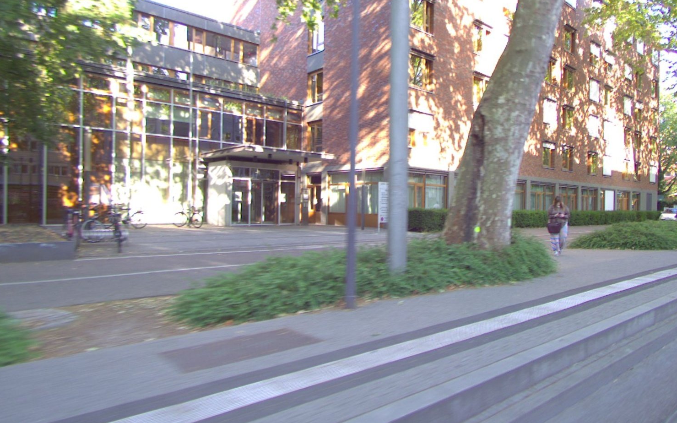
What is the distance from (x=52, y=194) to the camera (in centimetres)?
2037

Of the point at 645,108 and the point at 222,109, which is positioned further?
the point at 645,108

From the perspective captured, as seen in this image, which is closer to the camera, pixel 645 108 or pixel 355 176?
pixel 355 176

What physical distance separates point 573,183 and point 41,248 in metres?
36.2

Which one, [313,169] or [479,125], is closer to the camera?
[479,125]

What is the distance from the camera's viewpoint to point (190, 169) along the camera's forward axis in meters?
26.2

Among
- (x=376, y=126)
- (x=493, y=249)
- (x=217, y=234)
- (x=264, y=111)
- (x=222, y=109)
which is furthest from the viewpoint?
(x=264, y=111)

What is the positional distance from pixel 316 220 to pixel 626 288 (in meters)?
22.2

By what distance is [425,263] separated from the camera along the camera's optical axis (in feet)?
21.3

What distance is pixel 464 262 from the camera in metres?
7.16

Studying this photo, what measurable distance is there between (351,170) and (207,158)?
2051 centimetres

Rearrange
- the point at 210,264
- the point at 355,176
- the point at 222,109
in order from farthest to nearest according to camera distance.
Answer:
the point at 222,109
the point at 210,264
the point at 355,176

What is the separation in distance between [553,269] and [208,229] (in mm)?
15066

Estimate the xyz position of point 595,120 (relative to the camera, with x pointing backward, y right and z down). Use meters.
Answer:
(-38.24, 21.77, -7.39)

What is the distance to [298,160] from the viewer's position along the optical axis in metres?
25.8

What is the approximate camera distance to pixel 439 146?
81.5 ft

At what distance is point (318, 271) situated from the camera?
5938mm

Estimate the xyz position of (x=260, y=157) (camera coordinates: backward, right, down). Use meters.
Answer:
(-24.57, -4.24, -2.79)

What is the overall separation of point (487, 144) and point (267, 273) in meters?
4.36

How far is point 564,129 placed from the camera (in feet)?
114

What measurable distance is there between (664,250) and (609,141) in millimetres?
32589

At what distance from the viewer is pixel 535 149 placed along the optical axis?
31799mm

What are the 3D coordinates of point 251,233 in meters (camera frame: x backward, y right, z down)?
(-17.89, -3.39, 0.84)
